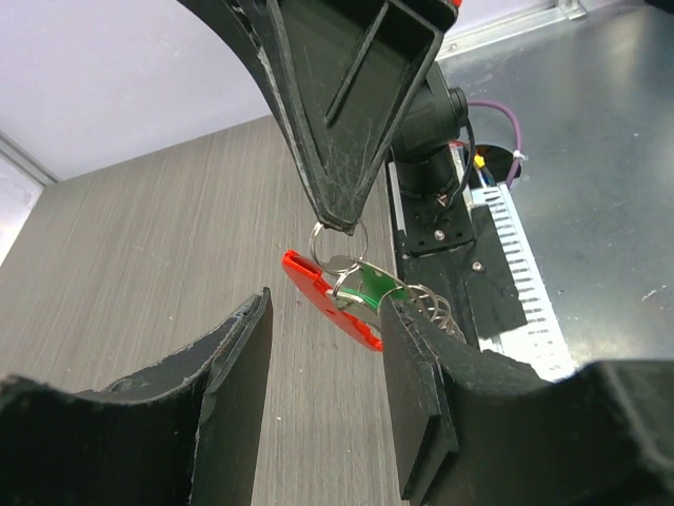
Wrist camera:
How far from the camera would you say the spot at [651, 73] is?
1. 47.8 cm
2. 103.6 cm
1

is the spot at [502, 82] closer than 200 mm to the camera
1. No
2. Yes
1

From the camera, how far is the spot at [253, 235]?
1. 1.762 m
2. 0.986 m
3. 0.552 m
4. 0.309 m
3

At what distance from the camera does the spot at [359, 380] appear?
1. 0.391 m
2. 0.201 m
1

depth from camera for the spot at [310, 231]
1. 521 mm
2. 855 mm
1

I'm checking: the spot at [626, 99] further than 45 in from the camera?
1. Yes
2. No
2

